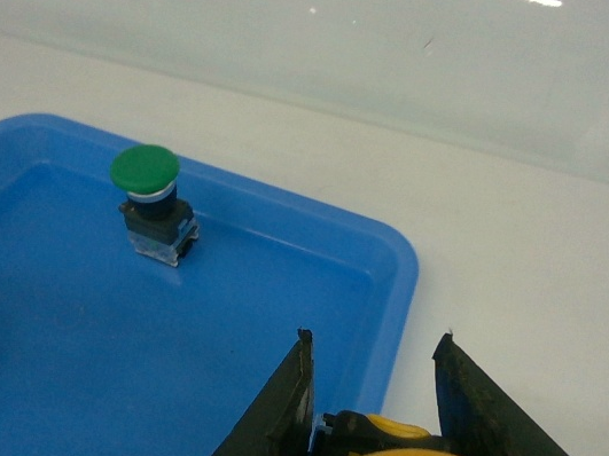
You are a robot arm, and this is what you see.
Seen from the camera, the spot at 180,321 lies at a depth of 28.2 cm.
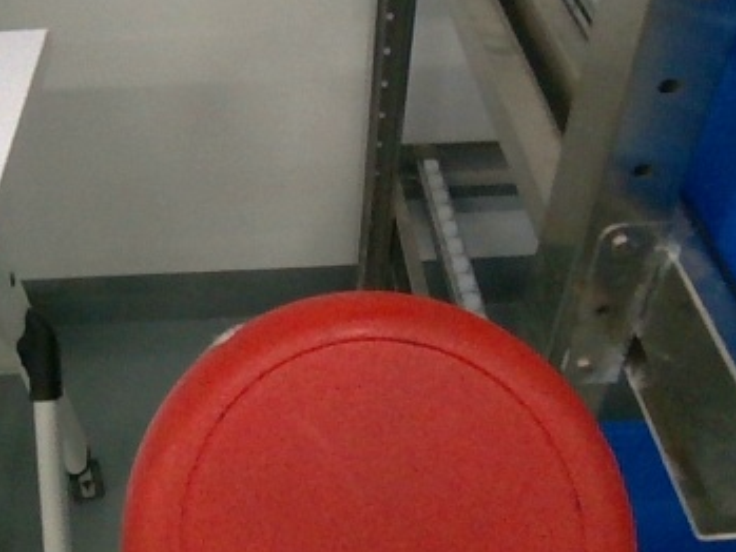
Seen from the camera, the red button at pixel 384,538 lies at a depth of 6.5 cm.
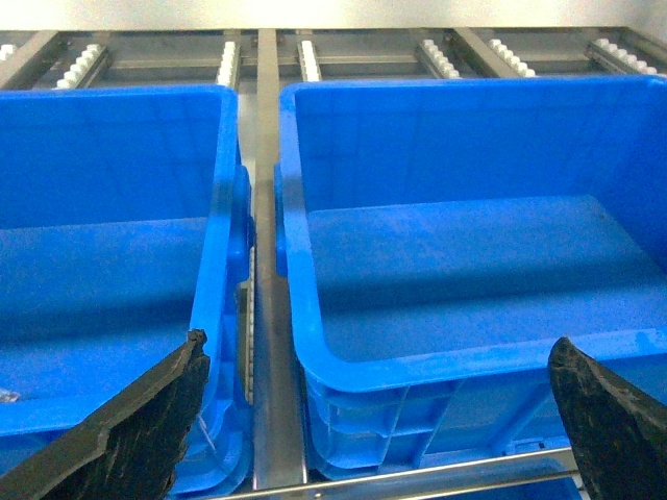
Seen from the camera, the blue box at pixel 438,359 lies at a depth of 20.0 cm.
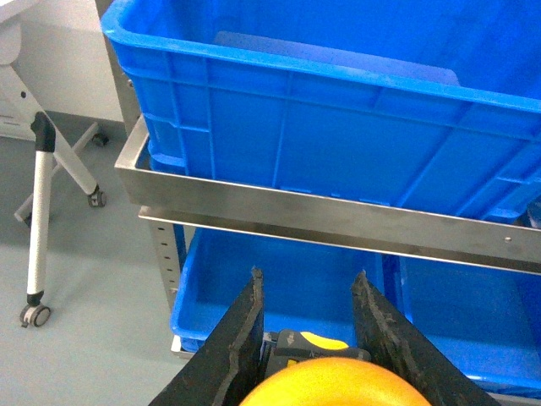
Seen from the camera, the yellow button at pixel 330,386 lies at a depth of 6.2 cm.
